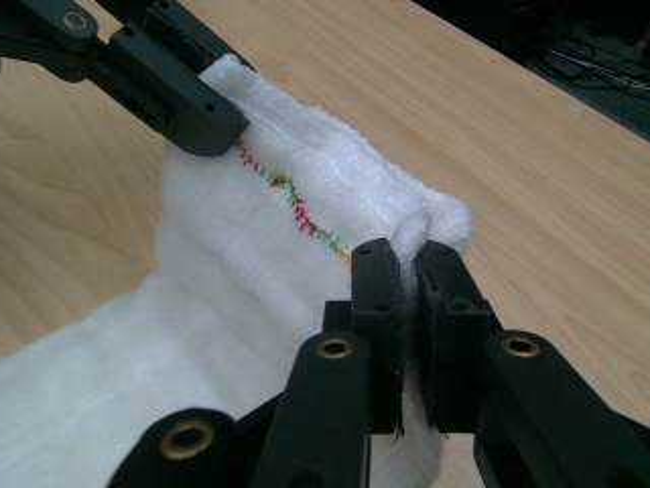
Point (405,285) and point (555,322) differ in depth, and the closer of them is point (405,285).
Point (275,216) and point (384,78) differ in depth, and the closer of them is point (275,216).
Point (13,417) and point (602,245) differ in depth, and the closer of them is point (13,417).
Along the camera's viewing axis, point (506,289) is 9 in out.
